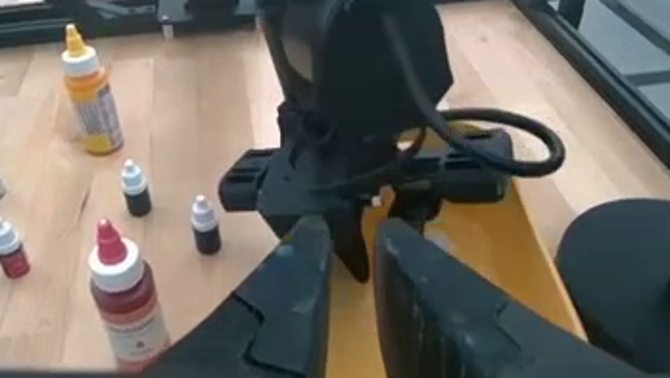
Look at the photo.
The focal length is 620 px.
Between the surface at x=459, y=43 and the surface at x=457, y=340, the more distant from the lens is the surface at x=459, y=43.
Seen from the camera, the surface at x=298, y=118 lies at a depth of 351 mm.
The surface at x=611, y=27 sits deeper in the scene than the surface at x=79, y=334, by 2119 mm.
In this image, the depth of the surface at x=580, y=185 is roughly 519 mm.
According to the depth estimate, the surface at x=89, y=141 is 537 mm from the camera.
